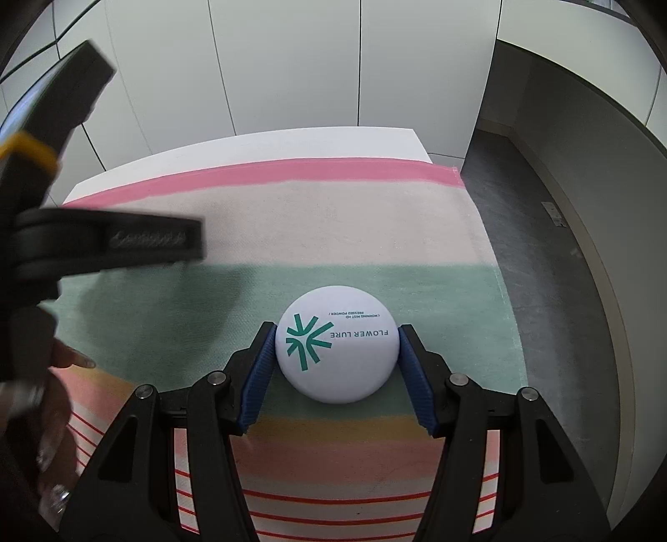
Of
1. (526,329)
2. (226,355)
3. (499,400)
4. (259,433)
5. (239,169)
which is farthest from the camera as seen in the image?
(526,329)

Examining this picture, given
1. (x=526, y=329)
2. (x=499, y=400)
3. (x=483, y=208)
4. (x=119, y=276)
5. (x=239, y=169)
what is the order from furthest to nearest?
(x=483, y=208) → (x=526, y=329) → (x=239, y=169) → (x=119, y=276) → (x=499, y=400)

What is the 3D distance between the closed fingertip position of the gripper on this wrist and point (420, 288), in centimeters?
5.5

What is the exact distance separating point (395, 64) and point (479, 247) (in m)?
0.77

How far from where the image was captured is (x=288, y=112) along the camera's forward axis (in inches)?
30.91

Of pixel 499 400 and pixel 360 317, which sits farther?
pixel 360 317

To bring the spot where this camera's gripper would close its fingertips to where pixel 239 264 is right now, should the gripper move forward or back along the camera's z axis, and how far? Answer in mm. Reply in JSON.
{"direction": "forward", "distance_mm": 25}

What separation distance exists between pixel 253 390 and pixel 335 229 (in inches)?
4.57

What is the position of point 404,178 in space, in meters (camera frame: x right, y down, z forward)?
(0.058, -0.071, 0.200)

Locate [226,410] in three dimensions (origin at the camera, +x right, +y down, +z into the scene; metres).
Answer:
(-0.033, 0.044, 0.064)

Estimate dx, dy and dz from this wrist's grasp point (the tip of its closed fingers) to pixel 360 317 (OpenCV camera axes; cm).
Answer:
(1.0, -1.2, -1.6)

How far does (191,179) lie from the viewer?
211 mm

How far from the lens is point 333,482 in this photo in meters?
0.09

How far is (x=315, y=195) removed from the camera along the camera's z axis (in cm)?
18.9

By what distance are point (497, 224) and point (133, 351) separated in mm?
992

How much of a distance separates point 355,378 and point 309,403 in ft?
0.10

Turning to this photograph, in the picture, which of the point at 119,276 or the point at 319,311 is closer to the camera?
the point at 319,311

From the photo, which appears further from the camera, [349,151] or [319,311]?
[349,151]

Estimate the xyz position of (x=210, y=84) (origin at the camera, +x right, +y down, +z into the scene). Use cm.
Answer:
(-44.0, -63.3, 67.0)

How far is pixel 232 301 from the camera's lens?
5.51 inches

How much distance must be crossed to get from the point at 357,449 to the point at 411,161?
0.730 feet

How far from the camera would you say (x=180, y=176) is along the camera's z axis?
216 mm

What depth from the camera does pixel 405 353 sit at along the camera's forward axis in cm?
10.3

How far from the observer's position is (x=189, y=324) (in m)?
0.13

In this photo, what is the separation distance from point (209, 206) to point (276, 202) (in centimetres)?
5.8

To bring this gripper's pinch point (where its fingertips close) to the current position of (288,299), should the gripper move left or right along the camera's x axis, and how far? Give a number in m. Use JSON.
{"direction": "left", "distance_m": 0.027}

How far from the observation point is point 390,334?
110mm
